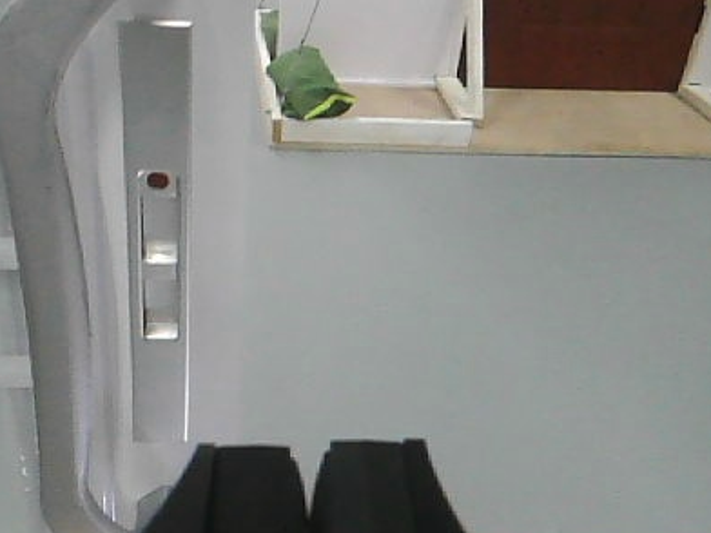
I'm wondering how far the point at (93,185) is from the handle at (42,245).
The actual distance between the handle at (42,245) and the point at (93,185) is close to 0.05 m.
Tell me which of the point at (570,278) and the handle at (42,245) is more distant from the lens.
Of the point at (570,278) and the handle at (42,245), the more distant from the viewpoint is the point at (570,278).
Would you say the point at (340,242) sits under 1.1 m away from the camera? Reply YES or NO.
NO
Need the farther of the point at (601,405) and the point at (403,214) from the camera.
Between the point at (601,405) and the point at (403,214), the more distant from the lens is the point at (403,214).
